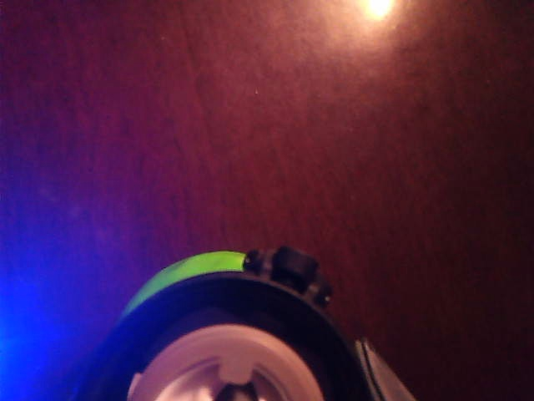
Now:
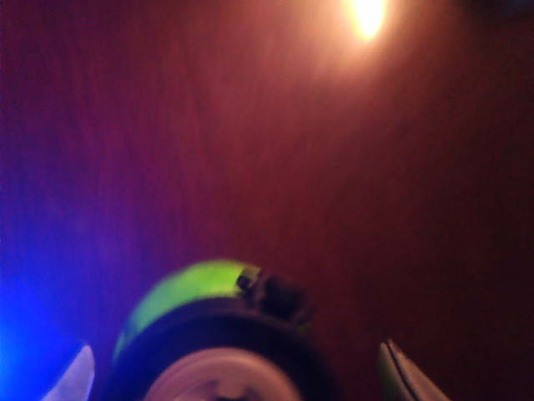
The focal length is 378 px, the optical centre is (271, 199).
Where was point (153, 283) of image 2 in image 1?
[154, 278]
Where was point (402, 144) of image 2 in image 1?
[415, 131]
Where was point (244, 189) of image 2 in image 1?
[249, 179]
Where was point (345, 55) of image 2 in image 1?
[354, 36]
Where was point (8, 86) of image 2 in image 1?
out of view
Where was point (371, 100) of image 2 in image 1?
[383, 84]
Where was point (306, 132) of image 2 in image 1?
[314, 118]
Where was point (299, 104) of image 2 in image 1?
[306, 88]
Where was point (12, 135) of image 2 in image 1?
out of view
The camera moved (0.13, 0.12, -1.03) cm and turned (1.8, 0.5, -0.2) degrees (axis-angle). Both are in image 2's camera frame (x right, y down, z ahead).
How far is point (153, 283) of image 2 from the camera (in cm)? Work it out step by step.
In image 1: (154, 278)
Lens distortion: small
Corrected for the turn = (154, 278) rotated by (-1.8, -0.5, 0.2) degrees = (149, 290)
Disparity in y = 290 - 283 = 7 px, too small to triangulate
Depth: about 19.9 cm
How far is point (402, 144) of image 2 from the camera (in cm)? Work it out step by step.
In image 1: (415, 131)
Lens distortion: small
Corrected for the turn = (415, 131) rotated by (-1.8, -0.5, 0.2) degrees = (411, 144)
Disparity in x = 411 - 402 = 9 px, too small to triangulate
Depth: about 22.4 cm
